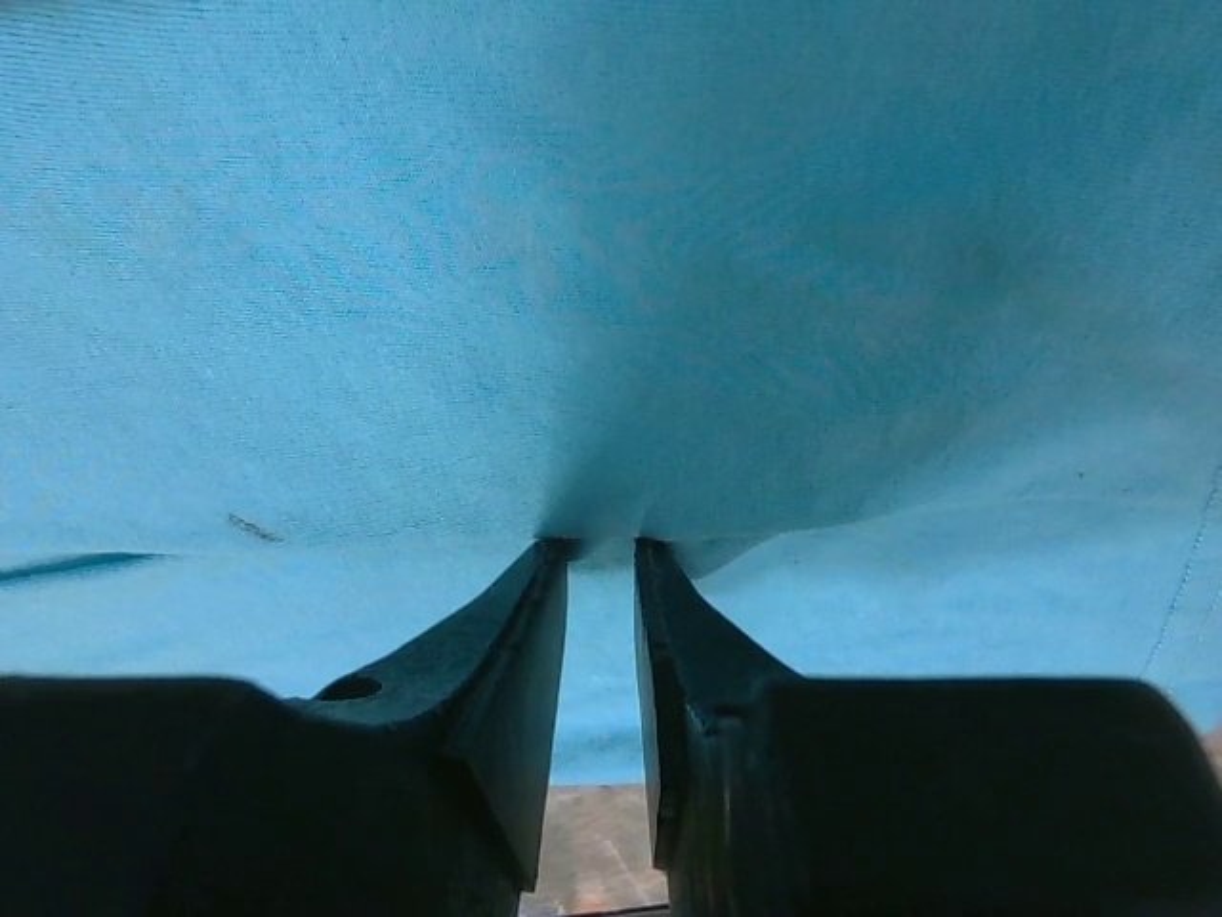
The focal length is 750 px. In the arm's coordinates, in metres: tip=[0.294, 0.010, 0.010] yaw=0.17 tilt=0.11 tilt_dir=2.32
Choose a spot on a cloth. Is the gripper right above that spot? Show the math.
Cloth: pixel (825, 295)
Where the gripper would land: (599, 547)
Gap right in the picture ≈ 0.034 m
Gap up in the picture ≈ 0.060 m
Picture right, in the arm's axes = (cos(yaw), sin(yaw)) = (cos(0.17), sin(0.17)) = (0.986, 0.169)
Picture up, in the arm's axes = (-sin(yaw), cos(yaw)) = (-0.169, 0.986)
Move = gap right × picture right + gap up × picture up = 0.034 × (0.986, 0.169) + 0.060 × (-0.169, 0.986) = (0.023, 0.065) m
New position = tip + move = (0.294, 0.010) + (0.023, 0.065) = (0.317, 0.075) m
Length of the move = √(0.023² + 0.065²) = 0.069 m
Lined up (within 0.02 m)? 0.069 ≥ 0.02, so no
